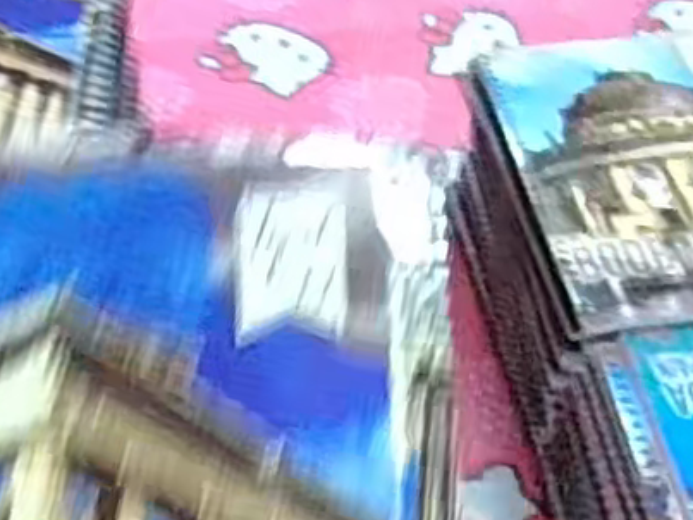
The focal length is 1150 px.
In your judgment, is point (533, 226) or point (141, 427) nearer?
point (141, 427)

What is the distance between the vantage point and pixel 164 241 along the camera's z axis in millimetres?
250

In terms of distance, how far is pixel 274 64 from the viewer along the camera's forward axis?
803mm

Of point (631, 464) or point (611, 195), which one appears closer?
point (631, 464)

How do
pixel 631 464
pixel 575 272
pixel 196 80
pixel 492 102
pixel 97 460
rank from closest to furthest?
pixel 97 460 < pixel 631 464 < pixel 575 272 < pixel 492 102 < pixel 196 80

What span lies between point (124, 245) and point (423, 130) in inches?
20.22

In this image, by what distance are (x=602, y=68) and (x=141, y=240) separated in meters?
0.430

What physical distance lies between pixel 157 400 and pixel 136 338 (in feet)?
0.045

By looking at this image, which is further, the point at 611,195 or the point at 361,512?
the point at 611,195

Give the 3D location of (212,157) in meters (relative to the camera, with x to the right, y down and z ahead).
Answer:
(-0.030, -0.023, 0.260)

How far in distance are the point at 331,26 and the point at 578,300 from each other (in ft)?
1.270

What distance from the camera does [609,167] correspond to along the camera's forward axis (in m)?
0.570

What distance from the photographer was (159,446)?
0.237 metres

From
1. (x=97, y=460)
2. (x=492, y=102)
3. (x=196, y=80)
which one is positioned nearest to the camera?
(x=97, y=460)

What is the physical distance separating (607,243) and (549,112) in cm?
9.2

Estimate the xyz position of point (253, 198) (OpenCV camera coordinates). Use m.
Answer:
(-0.020, -0.013, 0.254)

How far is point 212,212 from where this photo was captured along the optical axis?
0.253 metres

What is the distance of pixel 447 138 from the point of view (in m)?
0.743

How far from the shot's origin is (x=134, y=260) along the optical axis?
0.815 ft

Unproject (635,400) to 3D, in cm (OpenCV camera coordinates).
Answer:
(12.2, 5.9, 47.9)

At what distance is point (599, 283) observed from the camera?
523 millimetres

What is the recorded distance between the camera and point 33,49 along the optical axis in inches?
16.70

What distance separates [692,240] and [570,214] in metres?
0.059
